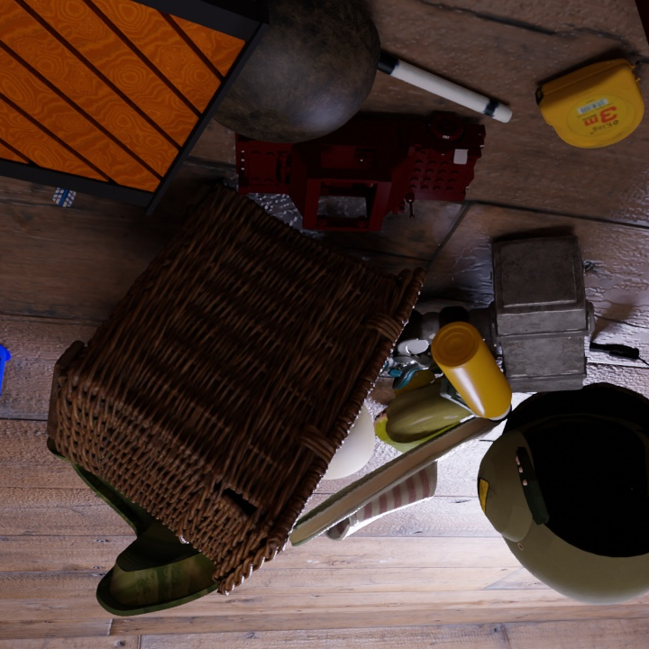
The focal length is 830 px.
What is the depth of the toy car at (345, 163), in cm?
57.1
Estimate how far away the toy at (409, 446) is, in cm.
102.4
